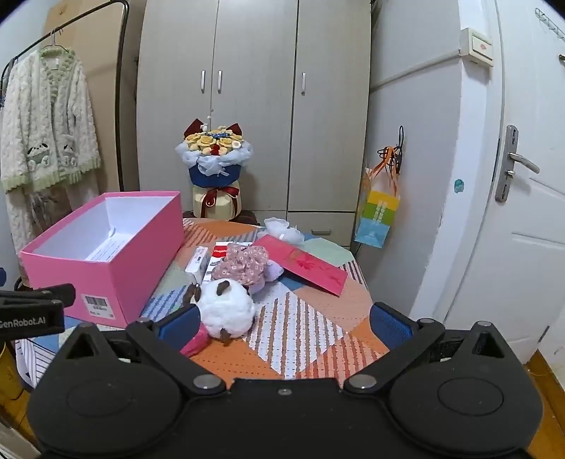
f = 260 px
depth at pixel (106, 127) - 1032 mm.
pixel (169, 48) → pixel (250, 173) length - 717 mm.
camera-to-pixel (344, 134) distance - 1101 mm.
